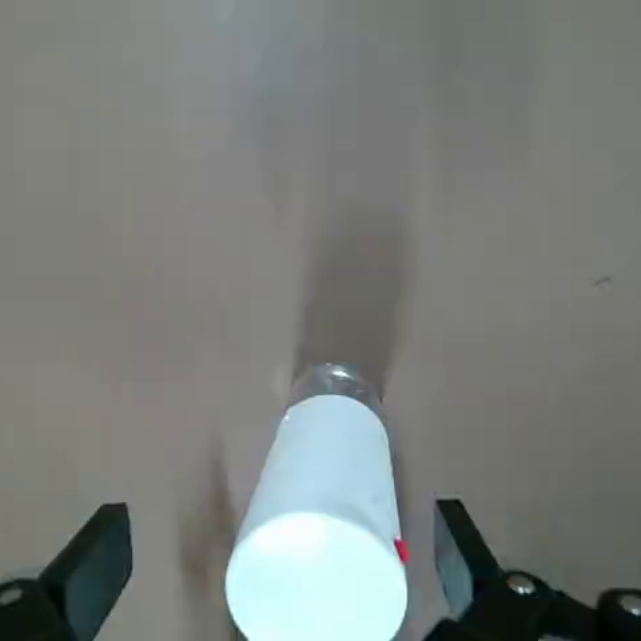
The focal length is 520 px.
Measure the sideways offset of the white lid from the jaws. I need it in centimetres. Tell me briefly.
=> Best guess: 0.7cm right.
